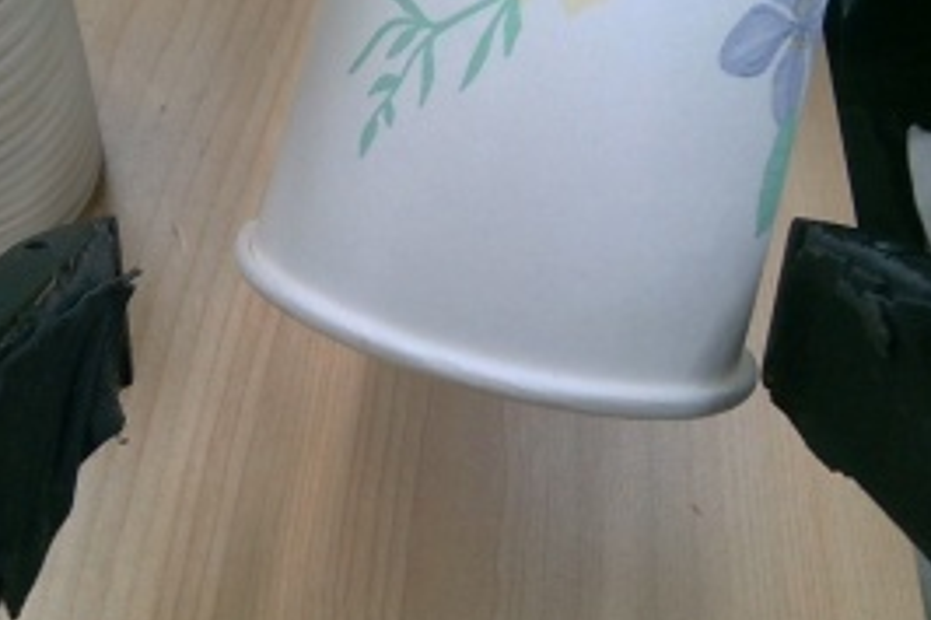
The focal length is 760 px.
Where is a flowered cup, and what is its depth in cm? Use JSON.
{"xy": [512, 225], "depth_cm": 8.6}
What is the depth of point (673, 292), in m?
0.089
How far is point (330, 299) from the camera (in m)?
0.093
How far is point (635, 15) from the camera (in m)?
0.082
